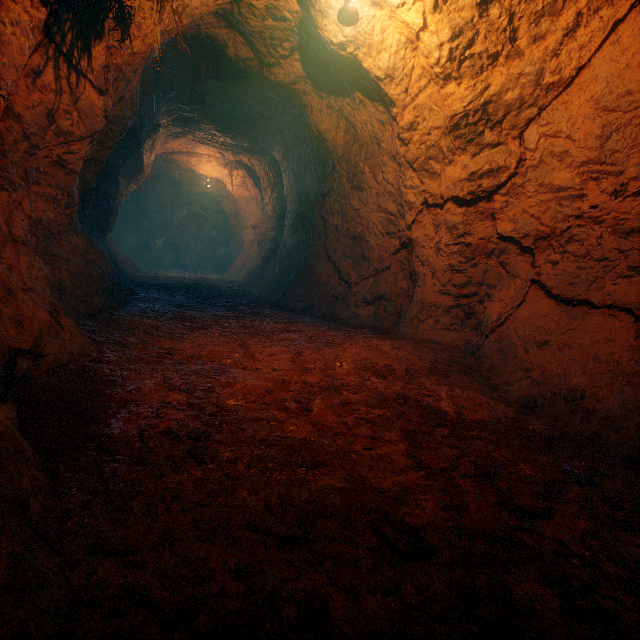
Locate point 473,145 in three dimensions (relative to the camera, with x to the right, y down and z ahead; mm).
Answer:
(2044, -2324, 4262)

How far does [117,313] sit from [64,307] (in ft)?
2.75

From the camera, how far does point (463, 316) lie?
493 cm

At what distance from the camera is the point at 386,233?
6.45m

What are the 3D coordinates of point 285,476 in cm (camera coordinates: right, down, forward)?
(-19, 85, 174)

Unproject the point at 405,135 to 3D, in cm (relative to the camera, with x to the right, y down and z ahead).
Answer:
(131, -283, 490)

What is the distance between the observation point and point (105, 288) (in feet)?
16.5

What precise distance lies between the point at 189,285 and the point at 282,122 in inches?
202

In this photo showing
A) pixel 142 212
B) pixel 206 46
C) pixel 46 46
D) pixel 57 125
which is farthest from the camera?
pixel 142 212

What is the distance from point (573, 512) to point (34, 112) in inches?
225

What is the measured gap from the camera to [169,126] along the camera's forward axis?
376 inches

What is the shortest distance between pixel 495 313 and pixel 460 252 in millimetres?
1103

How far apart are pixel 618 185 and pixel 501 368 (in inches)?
84.1

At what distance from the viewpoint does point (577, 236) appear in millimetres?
3523

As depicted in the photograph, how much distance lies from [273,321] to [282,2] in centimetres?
470

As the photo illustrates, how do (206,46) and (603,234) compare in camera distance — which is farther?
(206,46)

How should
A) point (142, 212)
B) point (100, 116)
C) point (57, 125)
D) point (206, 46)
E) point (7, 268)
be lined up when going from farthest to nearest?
point (142, 212)
point (206, 46)
point (100, 116)
point (57, 125)
point (7, 268)

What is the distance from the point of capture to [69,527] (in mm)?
1296

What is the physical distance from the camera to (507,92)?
12.5 ft

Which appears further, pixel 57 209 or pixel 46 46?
pixel 57 209

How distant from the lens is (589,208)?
3.39 metres

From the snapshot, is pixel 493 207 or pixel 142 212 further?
pixel 142 212

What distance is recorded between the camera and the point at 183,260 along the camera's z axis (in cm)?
1822
